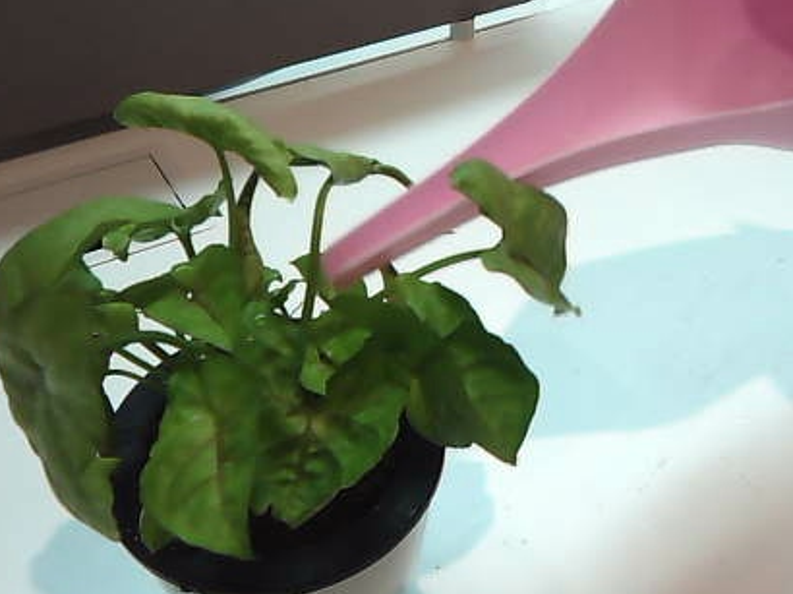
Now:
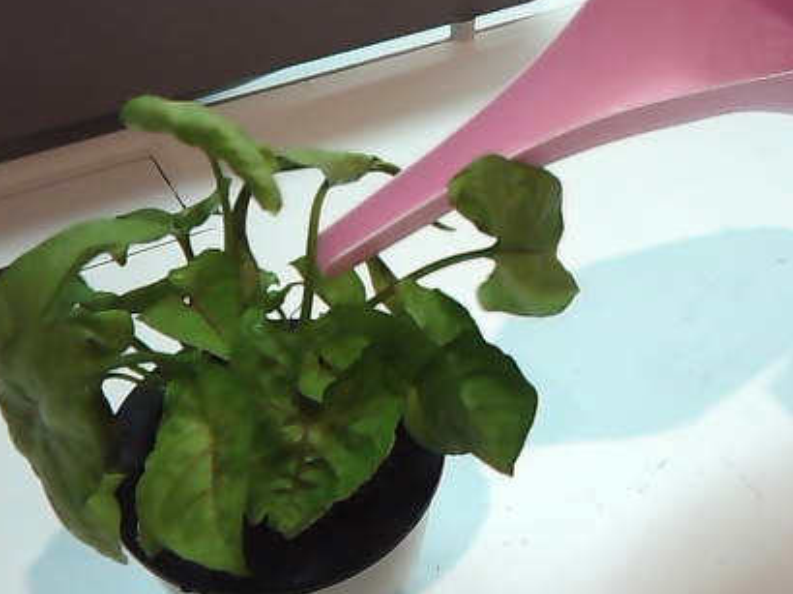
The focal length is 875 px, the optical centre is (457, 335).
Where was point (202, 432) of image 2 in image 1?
[206, 422]
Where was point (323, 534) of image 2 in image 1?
[325, 529]
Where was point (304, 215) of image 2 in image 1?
[308, 212]
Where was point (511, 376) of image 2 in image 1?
[512, 364]
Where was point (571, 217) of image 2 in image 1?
[576, 220]
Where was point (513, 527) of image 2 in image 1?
[514, 525]
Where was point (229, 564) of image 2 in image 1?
[234, 548]
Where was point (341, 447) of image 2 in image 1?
[344, 438]
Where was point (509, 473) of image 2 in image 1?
[512, 462]
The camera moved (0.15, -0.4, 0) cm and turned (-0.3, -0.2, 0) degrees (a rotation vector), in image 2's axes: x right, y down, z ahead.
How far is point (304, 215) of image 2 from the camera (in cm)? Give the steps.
Match in image 1: (308, 212)
Lens distortion: small
Without the rotation = (308, 212) rotated by (0.3, 0.2, 0) degrees = (311, 207)
Disparity in y = 207 - 215 = -8 px, too small to triangulate
Estimated depth ~ 64.7 cm
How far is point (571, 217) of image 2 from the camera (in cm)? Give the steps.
Match in image 1: (576, 220)
Lens distortion: small
Without the rotation = (576, 220) rotated by (0.3, 0.2, 0) degrees = (579, 215)
Disparity in x = 579 - 571 = 8 px, too small to triangulate
Estimated depth ~ 65.3 cm
